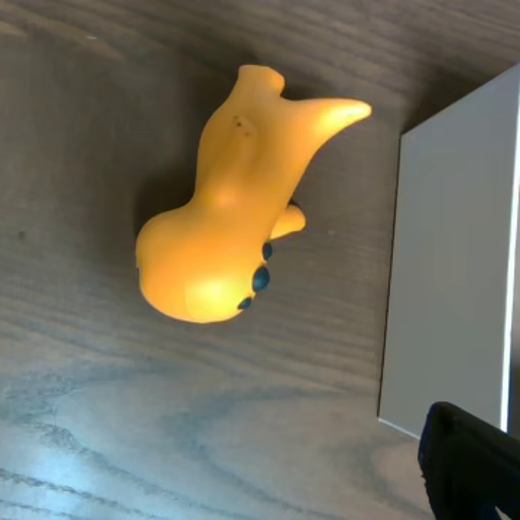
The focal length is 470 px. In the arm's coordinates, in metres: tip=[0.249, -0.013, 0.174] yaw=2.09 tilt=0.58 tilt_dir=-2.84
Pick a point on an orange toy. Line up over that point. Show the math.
Orange toy: at (204, 246)
Spot straight below the gripper: (146, 351)
Gap right in the image ≈ 0.023 m
Gap up in the image ≈ 0.055 m
Image right, in the arm's axes = (cos(yaw), sin(yaw)) = (cos(2.09), sin(2.09)) = (-0.496, 0.868)
Image up, in the arm's axes = (-sin(yaw), cos(yaw)) = (-0.868, -0.496)
Move = gap right * image right + gap up * image up = 0.023 * (-0.496, 0.868) + 0.055 * (-0.868, -0.496) = (-0.059, -0.007) m
New position = tip + move = (0.249, -0.013) + (-0.059, -0.007) = (0.190, -0.020) m
Distance to move = sqrt((-0.059)^2 + (-0.007)^2) = 0.059 m
Lined up to begin with (within 0.02 m)? 0.059 >= 0.02, so no
